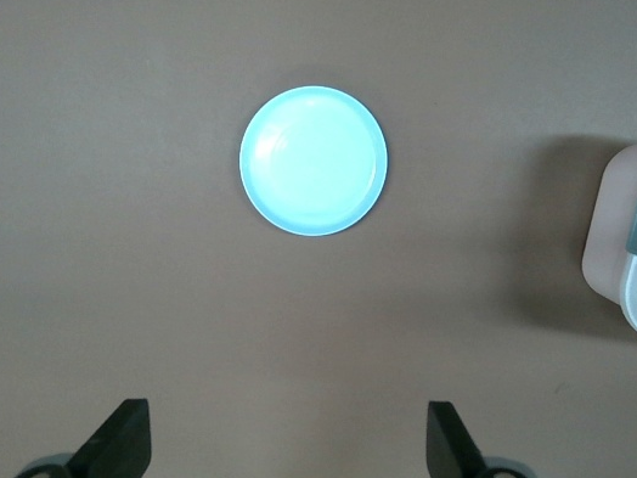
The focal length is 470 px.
How far into the scene is pixel x=168, y=15, counting from the camera (cm)?
59.5
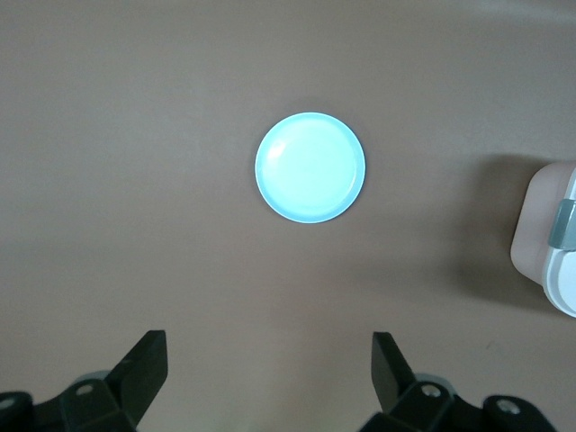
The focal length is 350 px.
How far into the scene is pixel x=60, y=123, counting from the camera (cm)?
62.7
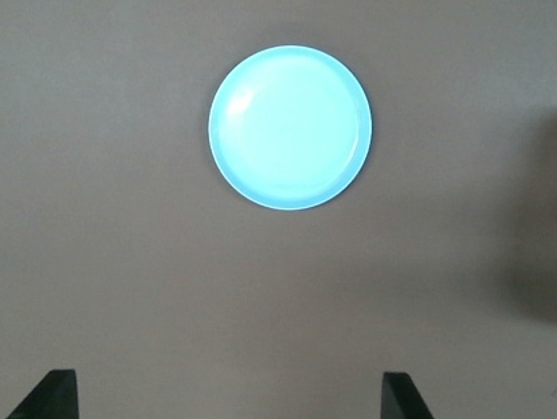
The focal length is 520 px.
How far into the scene is pixel x=301, y=48, counting from the camera (cm)?
57.9
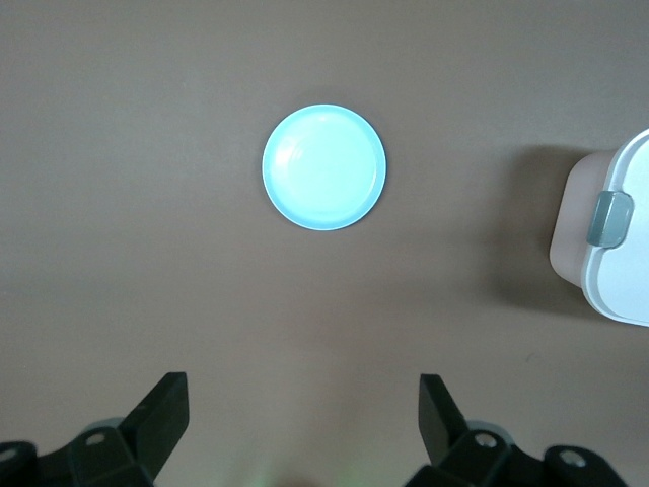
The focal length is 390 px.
How far into the scene is pixel x=537, y=97, counting from the camera (cm)?
58.1
